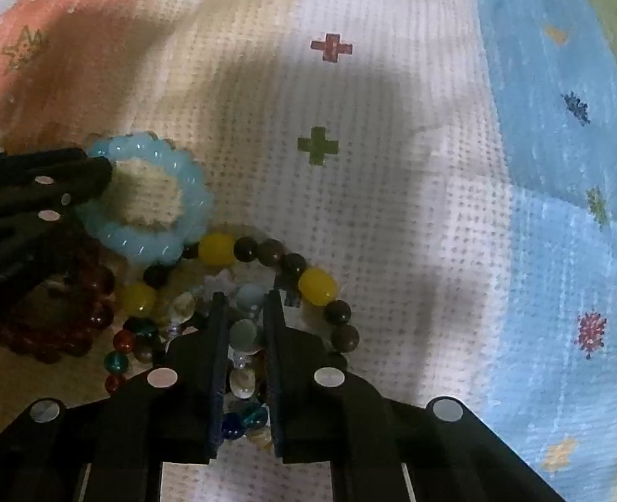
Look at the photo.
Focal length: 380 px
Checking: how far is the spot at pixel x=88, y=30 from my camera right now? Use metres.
0.167 metres
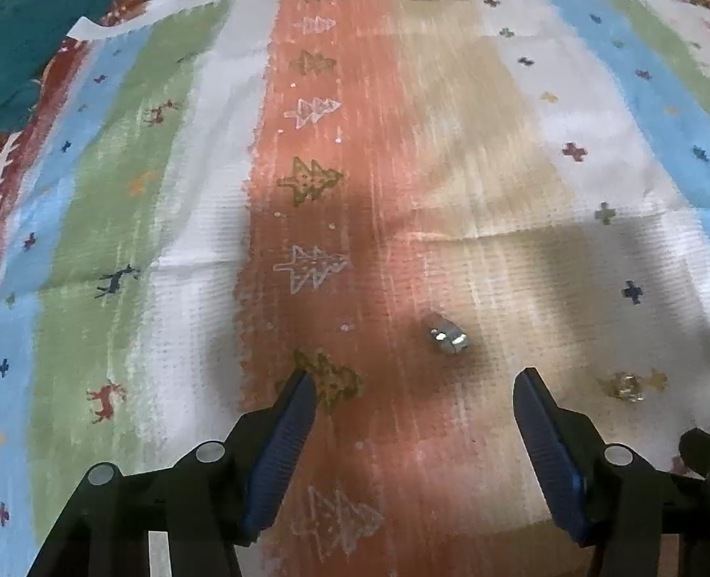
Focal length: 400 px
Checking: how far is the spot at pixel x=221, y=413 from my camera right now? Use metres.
0.193 metres
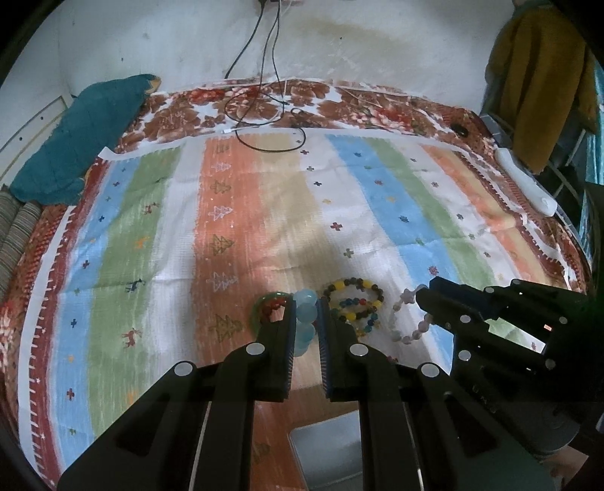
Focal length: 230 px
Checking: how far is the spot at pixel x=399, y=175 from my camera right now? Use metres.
0.516 metres
